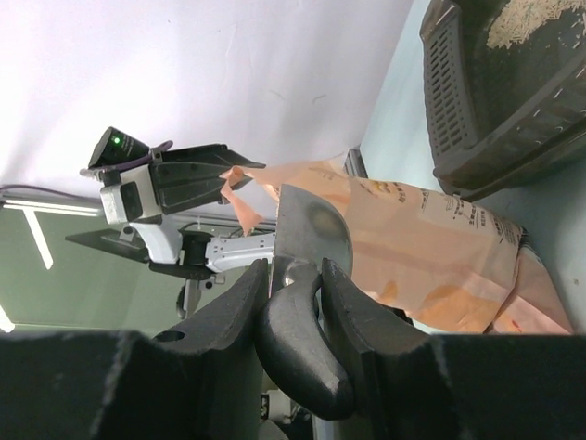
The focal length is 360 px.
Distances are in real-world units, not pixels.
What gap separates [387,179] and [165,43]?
52.7 cm

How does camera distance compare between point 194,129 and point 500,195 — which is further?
point 194,129

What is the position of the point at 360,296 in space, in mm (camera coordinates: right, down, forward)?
(18, 21, 98)

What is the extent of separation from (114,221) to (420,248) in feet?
1.028

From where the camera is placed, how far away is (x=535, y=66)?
350mm

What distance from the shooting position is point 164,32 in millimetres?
727

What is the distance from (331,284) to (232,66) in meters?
0.770

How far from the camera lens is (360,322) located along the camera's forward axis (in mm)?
80

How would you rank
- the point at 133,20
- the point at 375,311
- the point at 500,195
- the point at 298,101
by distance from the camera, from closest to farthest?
the point at 375,311, the point at 500,195, the point at 133,20, the point at 298,101

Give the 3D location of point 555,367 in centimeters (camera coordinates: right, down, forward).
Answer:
(2.3, 1.3, 3.1)

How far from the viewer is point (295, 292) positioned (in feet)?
0.370

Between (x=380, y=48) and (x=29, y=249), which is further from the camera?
(x=29, y=249)

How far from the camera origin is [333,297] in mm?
99

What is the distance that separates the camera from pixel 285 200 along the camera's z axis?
0.177m

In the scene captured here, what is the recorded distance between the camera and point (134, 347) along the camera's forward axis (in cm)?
3.5

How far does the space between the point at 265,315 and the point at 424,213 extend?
0.220 metres

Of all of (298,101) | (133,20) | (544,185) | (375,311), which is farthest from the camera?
(298,101)

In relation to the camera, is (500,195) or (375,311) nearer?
(375,311)

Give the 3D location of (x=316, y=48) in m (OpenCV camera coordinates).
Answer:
(0.050, -0.361, 0.764)

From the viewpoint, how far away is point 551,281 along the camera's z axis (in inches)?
12.07

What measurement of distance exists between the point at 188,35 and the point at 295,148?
35.0 centimetres

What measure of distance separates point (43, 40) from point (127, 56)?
6.25 inches

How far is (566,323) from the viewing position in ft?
0.935
